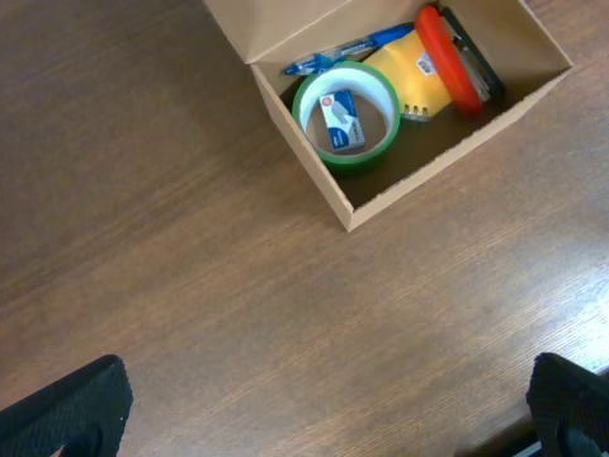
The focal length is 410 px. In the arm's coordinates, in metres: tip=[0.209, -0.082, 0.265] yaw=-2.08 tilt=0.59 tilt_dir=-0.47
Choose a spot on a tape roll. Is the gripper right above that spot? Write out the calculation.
Tape roll: at (354, 76)
Where the gripper would land: (342, 308)
Gap right in the picture ≈ 0.011 m
Gap up in the picture ≈ 0.201 m
Picture right, in the arm's axes = (cos(yaw), sin(yaw)) = (cos(-2.08), sin(-2.08)) = (-0.487, -0.873)
Picture up, in the arm's axes = (-sin(yaw), cos(yaw)) = (0.873, -0.487)
Move = gap right * picture right + gap up * picture up = 0.011 * (-0.487, -0.873) + 0.201 * (0.873, -0.487) = (0.170, -0.107) m
Goal = tip + move = (0.209, -0.082) + (0.170, -0.107) = (0.379, -0.189) m
Distance to move = sqrt(0.170^2 + (-0.107)^2) = 0.201 m
Lined up (within 0.02 m)? 0.201 >= 0.02, so no
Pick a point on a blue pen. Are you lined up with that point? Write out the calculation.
Blue pen: at (321, 61)
Where the gripper would land: (342, 308)
Gap right in the picture ≈ -0.016 m
Gap up in the picture ≈ 0.202 m
Picture right, in the arm's axes = (cos(yaw), sin(yaw)) = (cos(-2.08), sin(-2.08)) = (-0.487, -0.873)
Picture up, in the arm's axes = (-sin(yaw), cos(yaw)) = (0.873, -0.487)
Move = gap right * picture right + gap up * picture up = -0.016 * (-0.487, -0.873) + 0.202 * (0.873, -0.487) = (0.184, -0.084) m
Goal = tip + move = (0.209, -0.082) + (0.184, -0.084) = (0.393, -0.166) m
Distance to move = sqrt(0.184^2 + (-0.084)^2) = 0.202 m
Lined up (within 0.02 m)? 0.202 >= 0.02, so no
